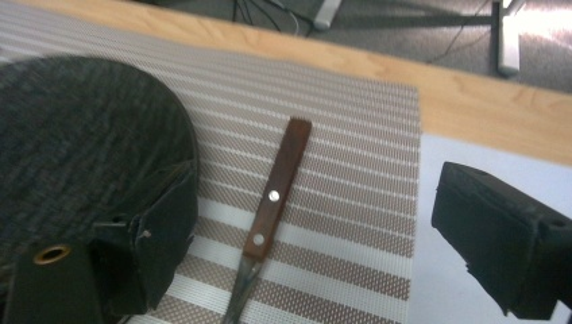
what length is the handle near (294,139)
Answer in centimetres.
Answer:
I'd guess 9 cm.
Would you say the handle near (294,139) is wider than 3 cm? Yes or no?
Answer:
No.
